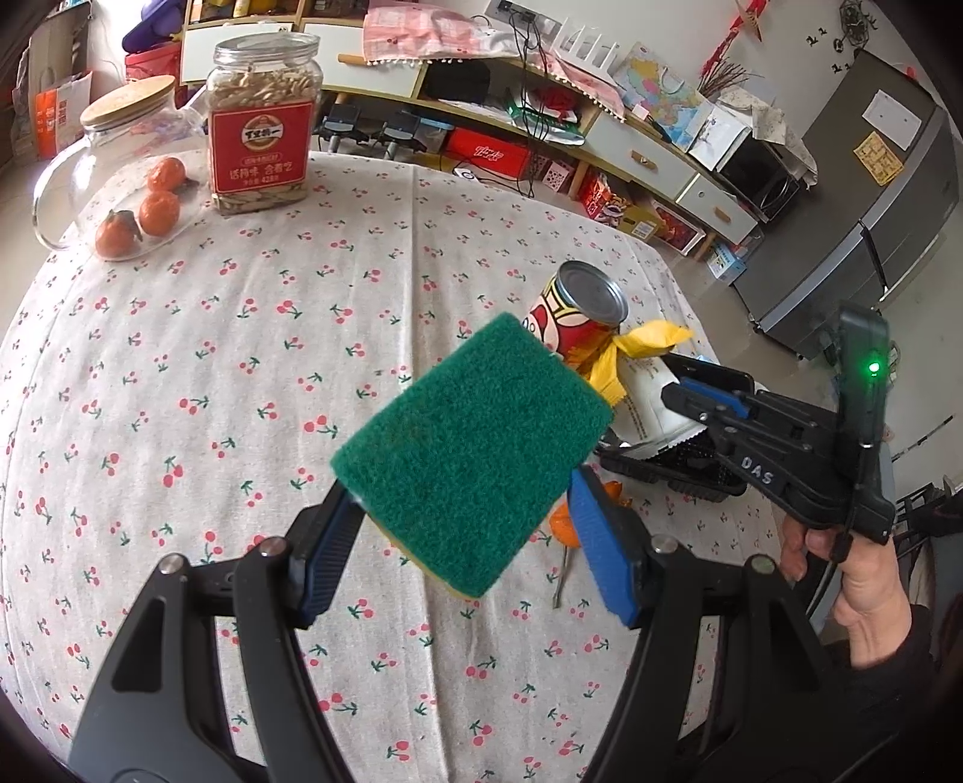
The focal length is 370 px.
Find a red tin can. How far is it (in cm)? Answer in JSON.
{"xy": [579, 308], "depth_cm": 20.0}
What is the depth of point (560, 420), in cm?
11.8
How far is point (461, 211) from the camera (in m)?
0.349
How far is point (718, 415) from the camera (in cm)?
18.3
